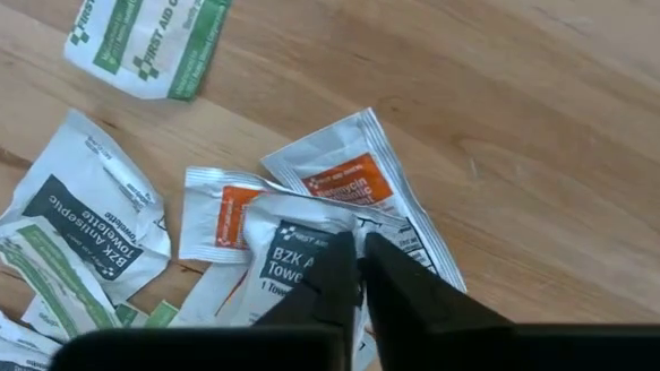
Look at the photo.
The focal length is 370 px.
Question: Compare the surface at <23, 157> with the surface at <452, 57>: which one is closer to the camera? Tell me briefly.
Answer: The surface at <452, 57> sits closer.

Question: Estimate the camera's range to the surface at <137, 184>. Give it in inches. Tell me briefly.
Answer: Roughly 4.3 inches from the viewpoint.

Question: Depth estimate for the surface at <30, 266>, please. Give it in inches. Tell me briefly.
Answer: Close to 4.8 inches.

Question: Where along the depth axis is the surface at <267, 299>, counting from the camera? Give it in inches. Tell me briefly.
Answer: Estimated at 4.4 inches.

